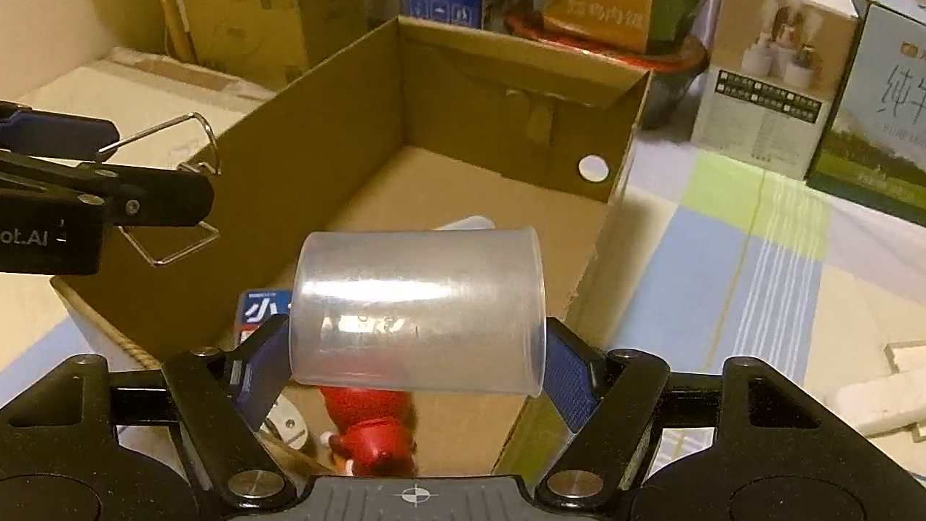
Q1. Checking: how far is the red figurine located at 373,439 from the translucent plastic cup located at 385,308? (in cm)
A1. 16.3 cm

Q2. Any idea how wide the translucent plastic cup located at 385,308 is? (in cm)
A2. 4.1 cm

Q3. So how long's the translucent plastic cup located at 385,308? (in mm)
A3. 62 mm

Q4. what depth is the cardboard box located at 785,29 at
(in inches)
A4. 14.9 in

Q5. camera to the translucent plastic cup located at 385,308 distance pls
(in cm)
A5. 12.9 cm

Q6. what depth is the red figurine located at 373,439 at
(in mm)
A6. 259 mm

